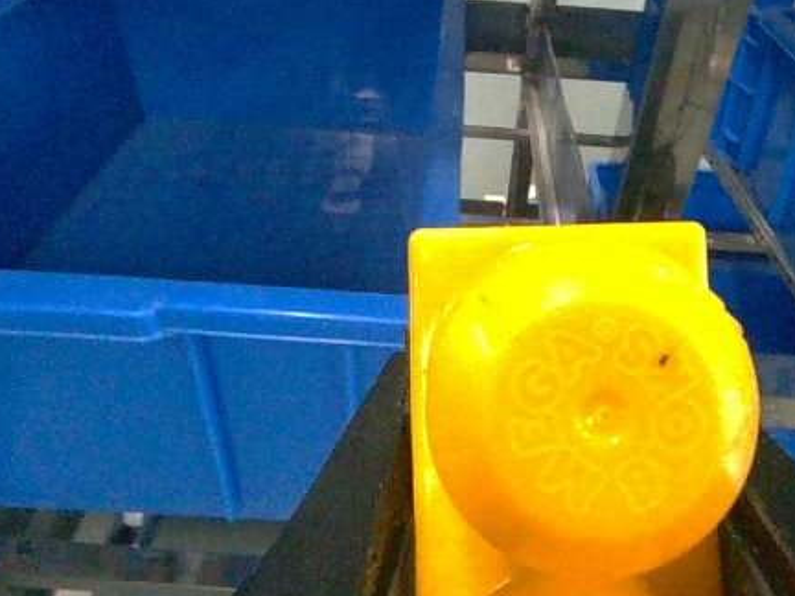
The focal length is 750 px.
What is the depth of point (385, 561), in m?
0.07
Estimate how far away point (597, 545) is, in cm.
6.5
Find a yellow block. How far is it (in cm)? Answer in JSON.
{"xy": [586, 396], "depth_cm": 6.5}
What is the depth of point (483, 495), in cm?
6.4
